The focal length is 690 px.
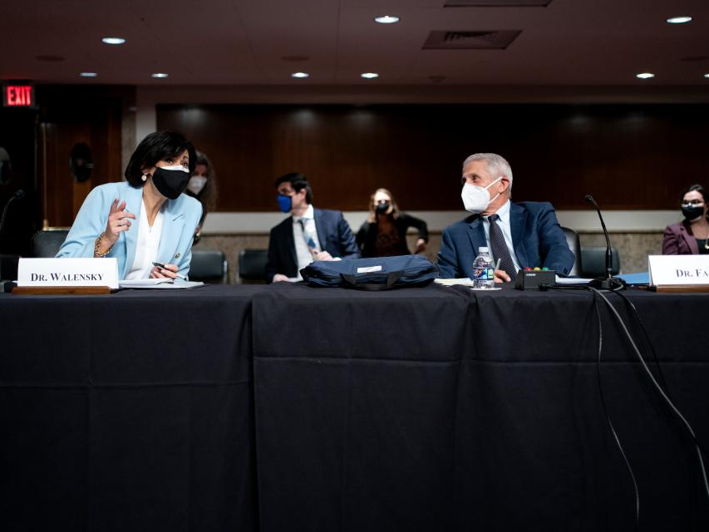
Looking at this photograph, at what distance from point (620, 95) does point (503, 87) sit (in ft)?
4.68

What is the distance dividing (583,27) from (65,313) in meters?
5.11

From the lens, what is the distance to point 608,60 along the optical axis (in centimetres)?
683

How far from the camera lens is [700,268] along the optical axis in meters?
1.96

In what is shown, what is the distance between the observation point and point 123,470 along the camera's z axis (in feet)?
5.76

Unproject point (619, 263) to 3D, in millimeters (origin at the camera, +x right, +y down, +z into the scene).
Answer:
(2890, -23, 7567)

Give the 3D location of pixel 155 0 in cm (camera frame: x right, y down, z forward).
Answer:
(-142, -190, 489)

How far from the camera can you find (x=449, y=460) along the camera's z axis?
1.78 meters

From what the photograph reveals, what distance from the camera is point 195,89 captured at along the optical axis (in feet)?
26.6

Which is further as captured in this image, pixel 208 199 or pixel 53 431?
pixel 208 199

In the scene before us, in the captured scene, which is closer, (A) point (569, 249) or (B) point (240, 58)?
(A) point (569, 249)

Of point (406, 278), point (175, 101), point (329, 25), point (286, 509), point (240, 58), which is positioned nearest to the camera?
point (286, 509)

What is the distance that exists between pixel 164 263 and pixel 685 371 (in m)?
1.84

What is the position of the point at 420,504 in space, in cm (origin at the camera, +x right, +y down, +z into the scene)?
(17, 61, 177)

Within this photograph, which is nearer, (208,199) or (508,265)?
(508,265)

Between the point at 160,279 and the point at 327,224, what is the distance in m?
2.68

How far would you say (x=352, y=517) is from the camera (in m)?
1.76

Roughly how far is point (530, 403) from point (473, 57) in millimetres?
5476

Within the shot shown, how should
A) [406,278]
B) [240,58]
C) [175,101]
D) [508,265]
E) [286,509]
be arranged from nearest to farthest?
[286,509] → [406,278] → [508,265] → [240,58] → [175,101]

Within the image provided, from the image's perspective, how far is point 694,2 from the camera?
5030 mm

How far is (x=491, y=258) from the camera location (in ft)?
9.94

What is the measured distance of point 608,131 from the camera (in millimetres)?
8435

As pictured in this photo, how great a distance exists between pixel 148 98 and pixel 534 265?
6312mm
